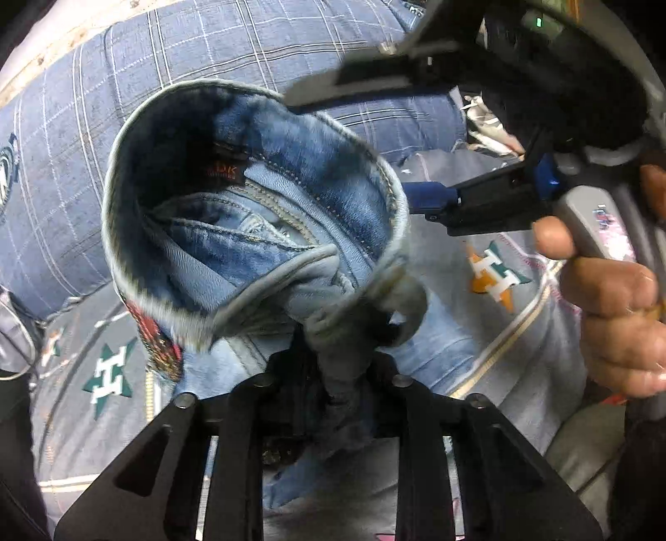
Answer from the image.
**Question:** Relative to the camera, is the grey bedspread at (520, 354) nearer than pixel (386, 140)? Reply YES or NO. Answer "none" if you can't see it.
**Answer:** YES

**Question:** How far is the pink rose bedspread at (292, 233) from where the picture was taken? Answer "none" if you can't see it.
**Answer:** none

